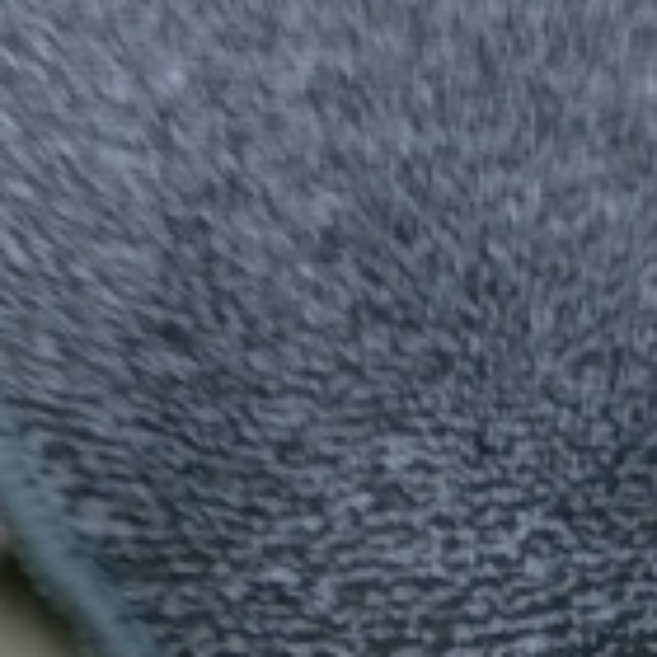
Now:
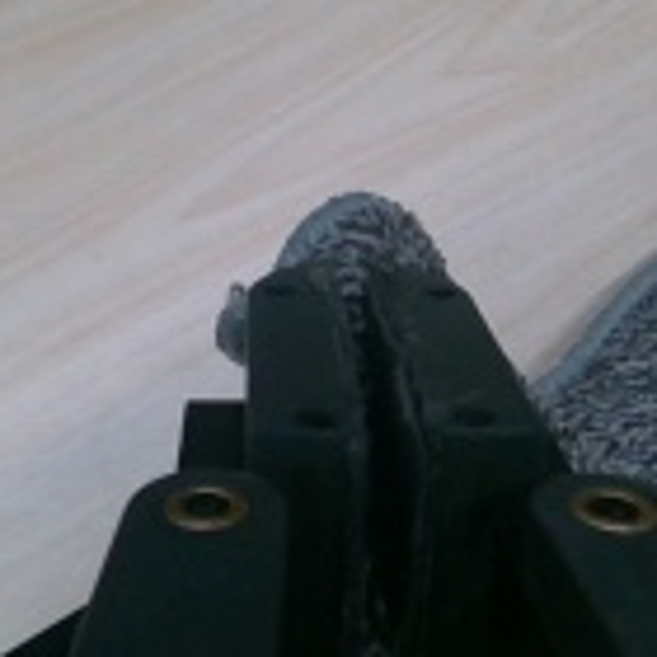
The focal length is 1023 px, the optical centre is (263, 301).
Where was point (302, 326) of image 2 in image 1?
on the gripper
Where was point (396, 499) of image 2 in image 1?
on the gripper
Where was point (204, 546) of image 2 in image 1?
on the gripper
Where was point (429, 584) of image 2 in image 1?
on the gripper
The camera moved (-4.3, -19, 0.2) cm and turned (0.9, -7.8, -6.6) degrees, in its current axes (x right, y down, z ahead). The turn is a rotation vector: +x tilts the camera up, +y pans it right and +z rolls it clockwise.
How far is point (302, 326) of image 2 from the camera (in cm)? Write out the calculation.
Match in image 1: it moves with the camera, so can't triangulate
Depth by eye: about 9.7 cm
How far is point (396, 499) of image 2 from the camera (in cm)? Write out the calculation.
Match in image 1: it moves with the camera, so can't triangulate
Depth by eye: about 8.6 cm
